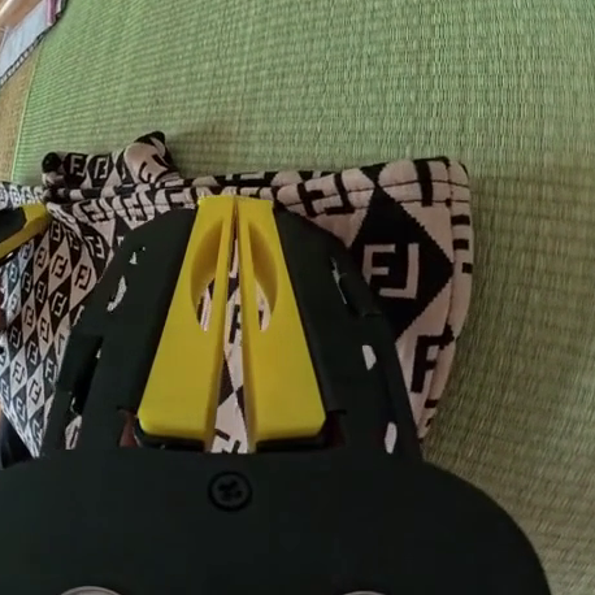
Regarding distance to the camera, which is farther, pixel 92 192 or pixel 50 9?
pixel 50 9

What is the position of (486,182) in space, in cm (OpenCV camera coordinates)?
(9.8, -5.3, 17.0)

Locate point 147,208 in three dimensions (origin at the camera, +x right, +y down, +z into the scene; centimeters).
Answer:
(-11.2, -6.4, 25.4)

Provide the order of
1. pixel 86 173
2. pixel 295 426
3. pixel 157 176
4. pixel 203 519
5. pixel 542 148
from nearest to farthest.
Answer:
pixel 203 519 → pixel 295 426 → pixel 542 148 → pixel 157 176 → pixel 86 173

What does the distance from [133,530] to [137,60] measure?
1.334ft

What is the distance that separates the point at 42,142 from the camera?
431mm

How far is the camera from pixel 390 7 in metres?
0.178

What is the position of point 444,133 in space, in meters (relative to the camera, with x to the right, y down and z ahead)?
(0.082, -0.083, 0.178)

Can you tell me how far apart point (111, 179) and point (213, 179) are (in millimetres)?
161

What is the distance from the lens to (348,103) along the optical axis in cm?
20.4

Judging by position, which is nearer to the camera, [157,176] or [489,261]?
[489,261]

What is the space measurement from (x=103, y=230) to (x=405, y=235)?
0.264 m

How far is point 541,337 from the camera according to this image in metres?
0.163

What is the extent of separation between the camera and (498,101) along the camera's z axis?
0.160m

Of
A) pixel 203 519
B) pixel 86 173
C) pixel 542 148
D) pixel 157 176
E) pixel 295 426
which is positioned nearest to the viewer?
pixel 203 519

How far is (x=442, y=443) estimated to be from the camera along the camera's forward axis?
191 millimetres

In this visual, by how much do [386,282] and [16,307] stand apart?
18.75 inches

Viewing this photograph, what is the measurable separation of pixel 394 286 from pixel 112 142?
1.089ft

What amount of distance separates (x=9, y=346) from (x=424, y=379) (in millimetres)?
496

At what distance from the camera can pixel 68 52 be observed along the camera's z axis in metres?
0.393

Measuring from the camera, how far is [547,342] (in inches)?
6.35

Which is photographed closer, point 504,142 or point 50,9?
point 504,142

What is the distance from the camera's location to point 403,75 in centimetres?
18.4
